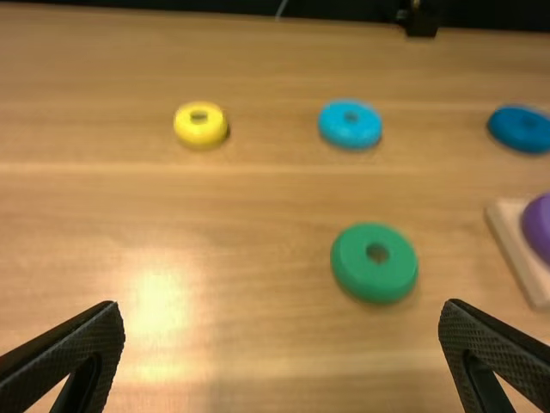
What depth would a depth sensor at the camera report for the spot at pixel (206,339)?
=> 19.3 centimeters
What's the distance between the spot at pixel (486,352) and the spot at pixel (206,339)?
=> 16.0 centimeters
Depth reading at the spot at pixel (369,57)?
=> 46.0 centimeters
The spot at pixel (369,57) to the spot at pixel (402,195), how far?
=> 26.4 centimeters
